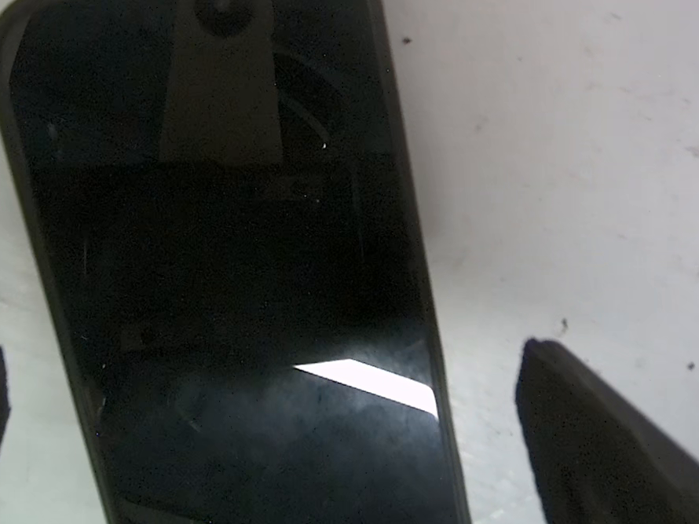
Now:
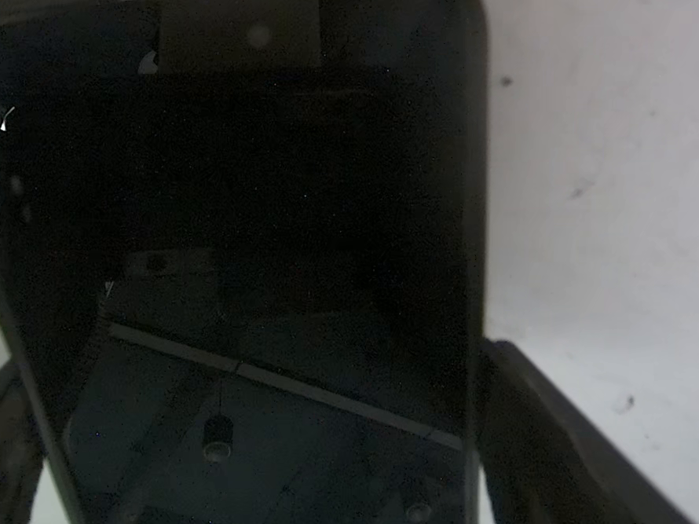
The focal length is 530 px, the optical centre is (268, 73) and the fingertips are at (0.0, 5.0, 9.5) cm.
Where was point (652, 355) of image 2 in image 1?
[571, 276]
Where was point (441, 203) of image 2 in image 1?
[375, 138]
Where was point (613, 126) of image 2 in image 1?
[493, 71]
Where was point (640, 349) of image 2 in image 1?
[560, 271]
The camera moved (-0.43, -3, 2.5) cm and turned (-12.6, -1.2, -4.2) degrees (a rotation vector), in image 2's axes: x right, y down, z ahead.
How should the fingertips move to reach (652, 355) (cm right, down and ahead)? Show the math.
In image 1: (571, 276)
Lens distortion: small
With the camera's turn undone = (571, 276) rotated by (12.6, 1.2, 4.2) degrees = (556, 173)
Parallax in y = 173 - 355 = -182 px
Pixels from centre = 173 - 73 = 100 px
Depth = (focal length * move down - pixels from centre * move ahead) / parallax = (530 * (-3) - 100 * 2.5) / (-182) = (-1590 - 250) / (-182) = -1840 / (-182) = 10.1 cm
Right of the camera ≈ 7.3 cm
Down from the camera ≈ 5.0 cm
Offset = (right, down, depth) - fingertips = (7.3, 5.0, 10.1) - (0.0, 5.0, 9.5) = (7.3, 0.0, 0.6) cm
Between the fingers? no
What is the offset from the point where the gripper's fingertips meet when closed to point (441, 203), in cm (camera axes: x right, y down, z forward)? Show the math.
In image 1: (375, 138)
Lens distortion: small
With the camera's turn undone = (375, 138) rotated by (12.6, 1.2, 4.2) degrees = (385, 29)
Parallax in y = 29 - 203 = -174 px
Pixels from centre = 29 - 73 = -44 px
Depth = (focal length * move down - pixels from centre * move ahead) / parallax = (530 * (-3) - (-44) * 2.5) / (-174) = (-1590 - (-110)) / (-174) = -1480 / (-174) = 8.5 cm
Right of the camera ≈ 2.8 cm
Down from the camera ≈ 1.9 cm
Offset = (right, down, depth) - fingertips = (2.8, 1.9, 8.5) - (0.0, 5.0, 9.5) = (2.8, -3.1, -1.0) cm
Between the fingers? no
